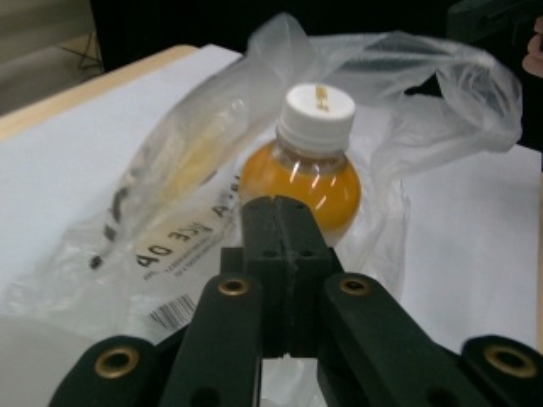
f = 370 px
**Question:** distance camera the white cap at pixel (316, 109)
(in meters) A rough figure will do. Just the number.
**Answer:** 0.15

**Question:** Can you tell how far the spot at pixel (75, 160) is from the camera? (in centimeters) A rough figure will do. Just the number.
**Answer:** 36

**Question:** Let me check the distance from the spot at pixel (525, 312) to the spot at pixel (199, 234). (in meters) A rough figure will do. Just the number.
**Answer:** 0.26

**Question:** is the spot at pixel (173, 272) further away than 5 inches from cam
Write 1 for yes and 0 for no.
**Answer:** 1

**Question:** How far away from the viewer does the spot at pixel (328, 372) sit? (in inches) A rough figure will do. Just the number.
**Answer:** 3

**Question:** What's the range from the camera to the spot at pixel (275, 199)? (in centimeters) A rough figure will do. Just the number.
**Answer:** 12

